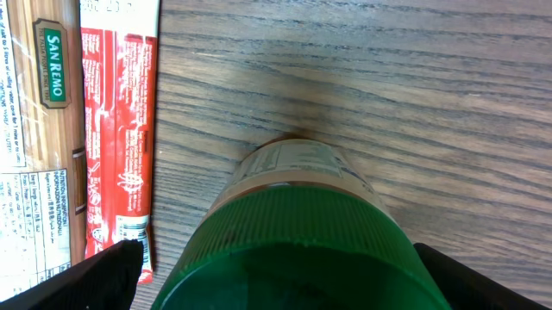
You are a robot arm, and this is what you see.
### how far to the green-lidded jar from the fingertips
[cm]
roughly 4.1 cm

